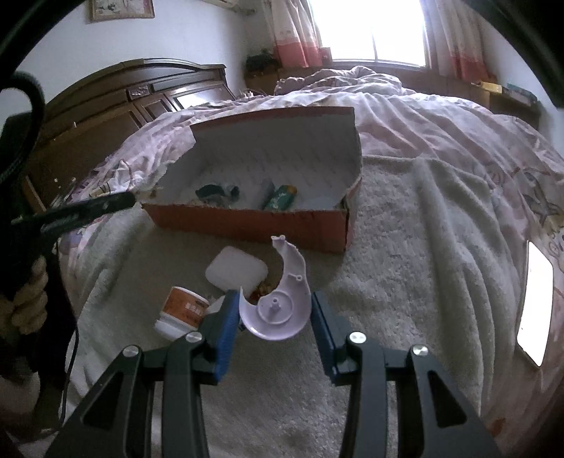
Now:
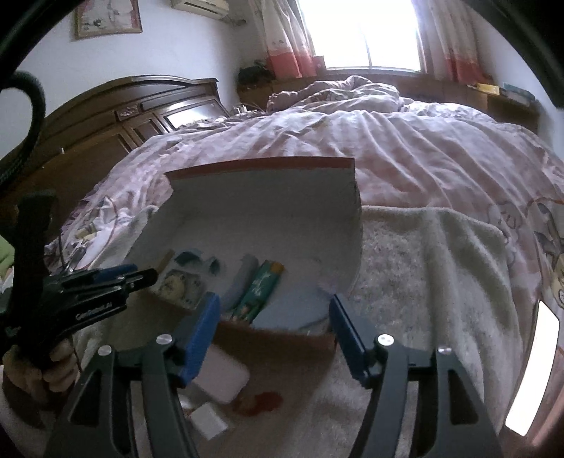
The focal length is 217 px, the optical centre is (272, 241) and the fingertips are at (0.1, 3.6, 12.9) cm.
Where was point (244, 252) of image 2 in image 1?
[262, 179]
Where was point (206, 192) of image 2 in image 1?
[226, 141]
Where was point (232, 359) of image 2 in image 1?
[253, 254]
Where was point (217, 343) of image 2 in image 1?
[237, 246]
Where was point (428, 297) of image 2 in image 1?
[421, 215]
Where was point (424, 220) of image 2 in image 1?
[415, 165]
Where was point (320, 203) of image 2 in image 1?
[327, 146]
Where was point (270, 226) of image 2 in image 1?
[283, 166]
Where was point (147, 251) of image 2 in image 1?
[167, 193]
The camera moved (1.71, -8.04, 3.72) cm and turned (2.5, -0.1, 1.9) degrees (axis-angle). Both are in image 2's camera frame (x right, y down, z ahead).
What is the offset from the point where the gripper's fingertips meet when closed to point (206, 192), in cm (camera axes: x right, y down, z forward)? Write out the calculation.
In image 1: (226, 141)
Lens distortion: too large to triangulate
Depth ≈ 30.5 cm
Right of the camera ≈ -9.8 cm
Down from the camera ≈ -7.3 cm
From the fingertips = (right, down, depth) − fingertips = (-9.8, -7.3, 30.5) − (0.1, 3.6, 12.9) = (-9.9, -10.9, 17.6) cm
Between the fingers? no
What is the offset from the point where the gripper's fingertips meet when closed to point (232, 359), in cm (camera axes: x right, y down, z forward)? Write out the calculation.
In image 1: (253, 254)
Lens distortion: too large to triangulate
Depth ≈ 16.8 cm
Right of the camera ≈ -3.5 cm
Down from the camera ≈ 10.4 cm
From the fingertips = (right, down, depth) − fingertips = (-3.5, 10.4, 16.8) − (0.1, 3.6, 12.9) = (-3.6, 6.8, 3.9) cm
Between the fingers? no
